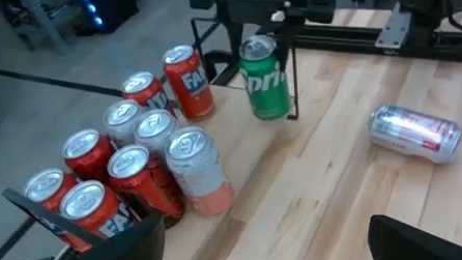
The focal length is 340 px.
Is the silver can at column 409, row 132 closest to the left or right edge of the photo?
Right
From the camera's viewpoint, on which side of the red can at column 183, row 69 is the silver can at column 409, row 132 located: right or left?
Right
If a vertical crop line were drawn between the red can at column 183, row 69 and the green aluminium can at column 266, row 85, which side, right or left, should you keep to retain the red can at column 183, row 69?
Left
